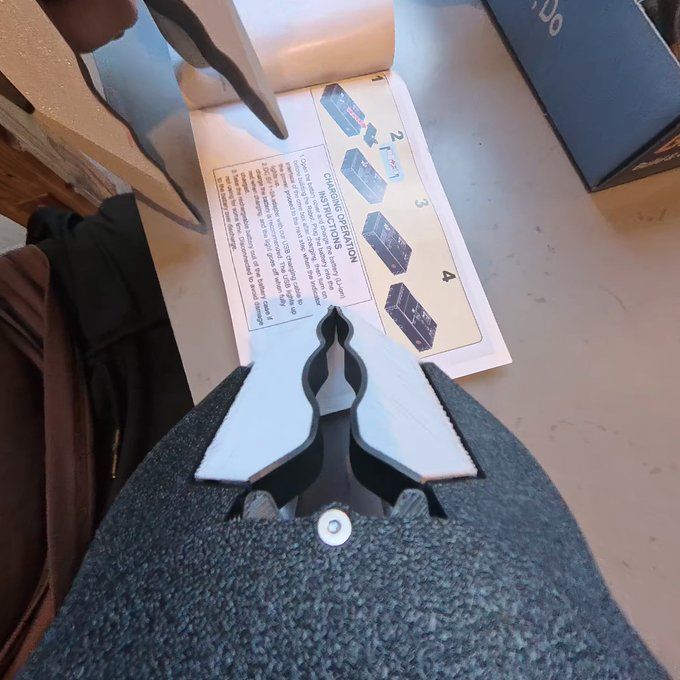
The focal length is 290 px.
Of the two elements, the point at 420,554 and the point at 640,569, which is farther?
the point at 640,569

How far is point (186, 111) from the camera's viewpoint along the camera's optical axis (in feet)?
0.600

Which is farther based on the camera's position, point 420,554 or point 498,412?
point 498,412

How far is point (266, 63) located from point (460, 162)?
4.97 inches

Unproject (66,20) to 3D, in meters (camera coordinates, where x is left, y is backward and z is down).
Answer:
(0.122, -0.129, -0.142)

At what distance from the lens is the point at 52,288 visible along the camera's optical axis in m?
0.233

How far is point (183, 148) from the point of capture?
0.177 meters

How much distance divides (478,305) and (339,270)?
7.8 cm

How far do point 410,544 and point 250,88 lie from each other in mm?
182

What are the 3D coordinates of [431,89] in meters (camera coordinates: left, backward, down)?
(-0.058, -0.188, -0.161)

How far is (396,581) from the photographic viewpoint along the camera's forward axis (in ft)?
0.149

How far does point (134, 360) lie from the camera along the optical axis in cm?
22.8

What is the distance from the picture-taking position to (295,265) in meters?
0.162

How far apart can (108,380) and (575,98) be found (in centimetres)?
35.3

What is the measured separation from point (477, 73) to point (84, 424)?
35.6cm

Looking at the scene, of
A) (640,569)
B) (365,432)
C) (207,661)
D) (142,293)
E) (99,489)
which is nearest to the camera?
(207,661)

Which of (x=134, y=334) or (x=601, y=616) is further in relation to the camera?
(x=134, y=334)

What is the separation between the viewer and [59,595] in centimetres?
17.8

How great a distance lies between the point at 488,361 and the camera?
153mm

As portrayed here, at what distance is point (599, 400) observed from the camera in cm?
15.0

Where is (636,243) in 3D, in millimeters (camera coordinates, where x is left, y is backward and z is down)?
(-168, -168, -55)

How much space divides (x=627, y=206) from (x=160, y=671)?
26.3 cm

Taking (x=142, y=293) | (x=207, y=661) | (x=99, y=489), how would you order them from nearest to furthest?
(x=207, y=661)
(x=99, y=489)
(x=142, y=293)
